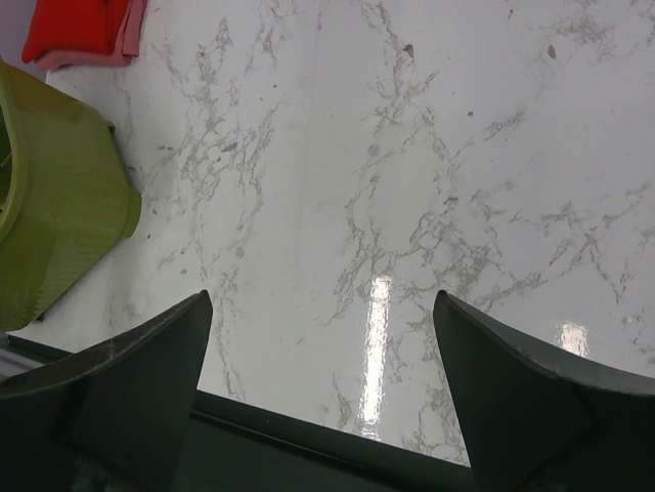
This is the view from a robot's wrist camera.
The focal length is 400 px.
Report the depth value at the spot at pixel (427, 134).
38.3 centimetres
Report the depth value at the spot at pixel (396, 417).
36.6 centimetres
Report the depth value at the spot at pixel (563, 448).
6.9 centimetres
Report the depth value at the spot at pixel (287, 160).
45.7 centimetres
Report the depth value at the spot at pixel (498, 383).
9.5 centimetres
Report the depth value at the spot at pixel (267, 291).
44.8 centimetres
